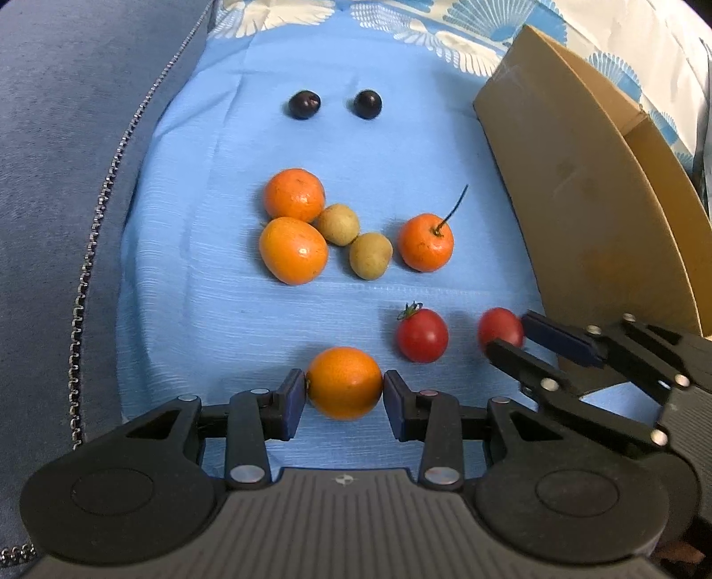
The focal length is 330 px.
more distant: point 228,484 or point 144,148:
point 144,148
proximity winner point 495,453 vs point 185,251:
point 495,453
point 224,373 compared to point 401,47, nearer:
point 224,373
point 605,200 range from camera:
178 millimeters
